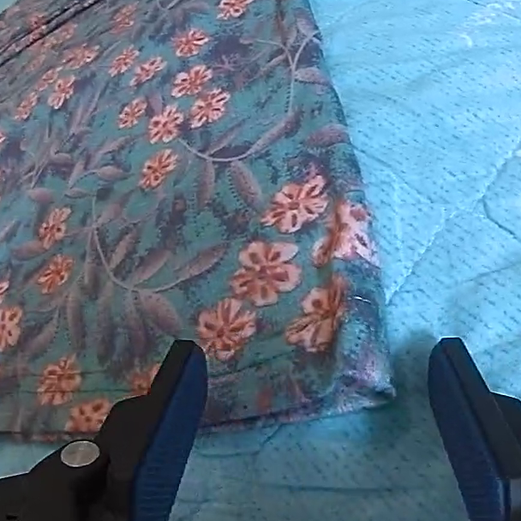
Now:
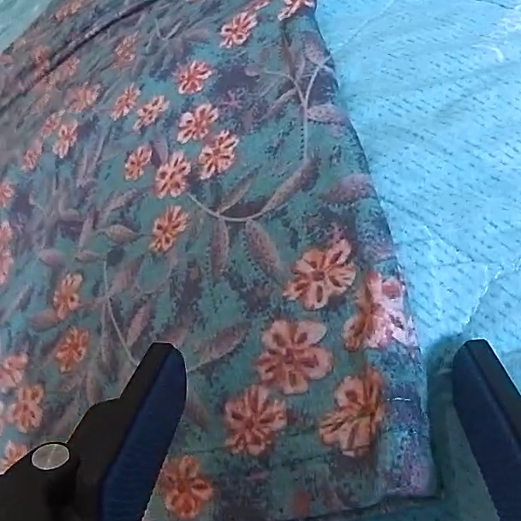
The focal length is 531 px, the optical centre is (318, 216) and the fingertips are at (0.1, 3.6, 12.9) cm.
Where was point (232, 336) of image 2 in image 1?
[211, 255]
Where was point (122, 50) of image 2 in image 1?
[122, 18]
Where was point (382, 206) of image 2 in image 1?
[355, 152]
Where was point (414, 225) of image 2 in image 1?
[382, 171]
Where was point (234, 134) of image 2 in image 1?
[225, 91]
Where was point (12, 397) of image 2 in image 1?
out of view
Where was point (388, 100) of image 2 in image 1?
[367, 70]
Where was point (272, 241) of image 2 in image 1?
[254, 177]
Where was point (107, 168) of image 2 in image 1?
[101, 118]
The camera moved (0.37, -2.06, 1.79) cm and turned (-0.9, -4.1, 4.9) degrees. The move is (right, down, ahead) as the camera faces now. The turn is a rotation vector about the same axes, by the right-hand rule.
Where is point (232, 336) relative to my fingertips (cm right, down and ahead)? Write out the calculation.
In image 1: (211, 255)
Lens distortion: small
Without the rotation = (211, 255) rotated by (0.9, 4.1, -4.9) degrees = (253, 253)
Parallax in y = 253 - 336 = -83 px
Pixels from centre = 253 - 216 = 37 px
Depth = (focal length * move down - pixels from centre * move ahead) / parallax = (531 * (-2.06) - 37 * 1.79) / (-83) = (-1093.86 - 66.23) / (-83) = -1160.09 / (-83) = 14.0 cm
Right of the camera = (x - centre x) * depth / focal length = (232 - 318) * 14.0 / 531 = -2.3 cm
Down from the camera = (y - centre y) * depth / focal length = (336 - 216) * 14.0 / 531 = 3.2 cm
From the fingertips = (right, down, depth) - fingertips = (-2.3, 3.2, 14.0) - (0.1, 3.6, 12.9) = (-2.4, -0.4, 1.1) cm
Between the fingers? maybe
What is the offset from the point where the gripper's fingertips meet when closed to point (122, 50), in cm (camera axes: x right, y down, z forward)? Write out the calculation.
In image 1: (122, 18)
Lens distortion: too large to triangulate
Depth ≈ 27.9 cm
Right of the camera ≈ -11.2 cm
Down from the camera ≈ -9.5 cm
From the fingertips = (right, down, depth) - fingertips = (-11.2, -9.5, 27.9) - (0.1, 3.6, 12.9) = (-11.3, -13.1, 15.0) cm
Between the fingers? no
